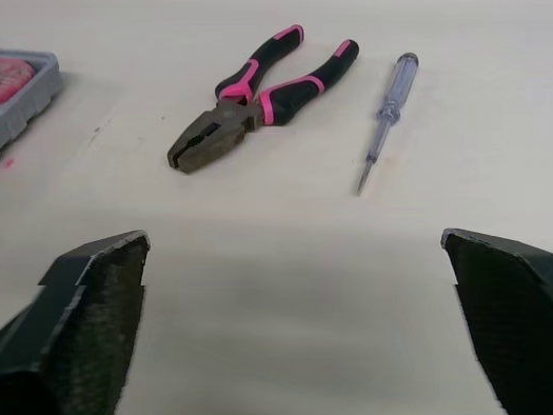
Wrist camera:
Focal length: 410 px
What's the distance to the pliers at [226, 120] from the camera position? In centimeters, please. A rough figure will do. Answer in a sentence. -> The camera is separated from the pliers at [226, 120] by 22 centimeters.
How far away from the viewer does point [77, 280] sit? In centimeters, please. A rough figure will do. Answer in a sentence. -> Point [77, 280] lies at roughly 6 centimeters from the camera.
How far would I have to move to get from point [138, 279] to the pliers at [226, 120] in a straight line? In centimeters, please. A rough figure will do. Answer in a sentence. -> The distance of point [138, 279] from the pliers at [226, 120] is about 14 centimeters.
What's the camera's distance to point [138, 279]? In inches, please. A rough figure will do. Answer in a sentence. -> The distance between the lens and point [138, 279] is 4 inches.
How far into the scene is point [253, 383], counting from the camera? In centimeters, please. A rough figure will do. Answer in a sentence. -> Point [253, 383] has a depth from the camera of 13 centimeters.
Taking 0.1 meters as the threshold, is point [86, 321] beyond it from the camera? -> No
